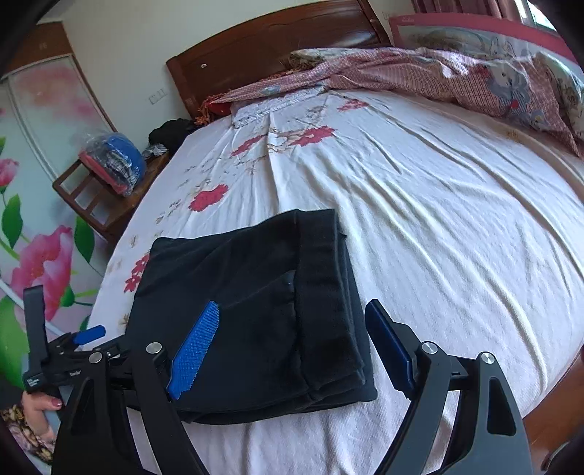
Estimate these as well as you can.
distance from camera to the flowered bed sheet near (438,227)? -> 22.3 cm
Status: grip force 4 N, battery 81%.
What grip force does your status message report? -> 4 N
Distance of the spot at pixel (375,89) from the lens? -> 62.8 cm
whats closer to the camera the spot at pixel (332,85) or the spot at pixel (351,252) -> the spot at pixel (351,252)
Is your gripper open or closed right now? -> Your gripper is open, with its fingers spread apart.
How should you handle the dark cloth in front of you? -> Pinch a fold or edge of the fabric firmly, then lift it slowly so it doesn't drag or snag.
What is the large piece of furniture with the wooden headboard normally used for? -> It is a bed, normally used for sleeping or resting.
I want to know how far the spot at pixel (402,254) is from the camera. -> 22.1 cm
